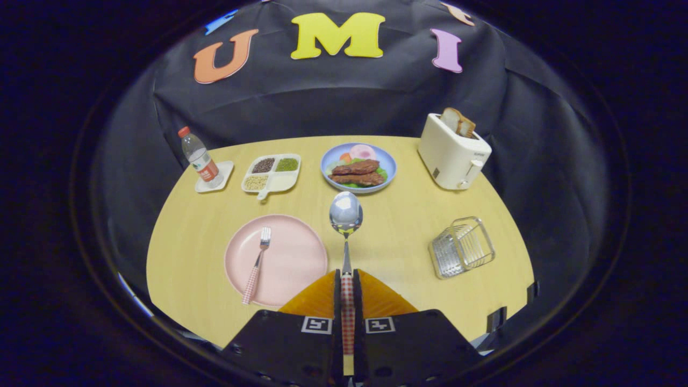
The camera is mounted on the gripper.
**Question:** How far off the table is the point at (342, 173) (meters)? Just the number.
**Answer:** 0.032

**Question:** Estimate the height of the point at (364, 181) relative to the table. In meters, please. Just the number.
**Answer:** 0.032

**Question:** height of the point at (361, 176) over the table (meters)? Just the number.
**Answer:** 0.032

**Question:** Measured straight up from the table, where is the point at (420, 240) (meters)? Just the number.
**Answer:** 0.000

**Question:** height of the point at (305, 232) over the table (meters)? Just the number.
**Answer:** 0.015

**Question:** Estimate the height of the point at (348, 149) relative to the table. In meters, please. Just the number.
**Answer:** 0.020

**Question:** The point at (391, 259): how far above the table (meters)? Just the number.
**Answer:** 0.000

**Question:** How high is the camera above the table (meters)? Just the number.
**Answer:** 0.329

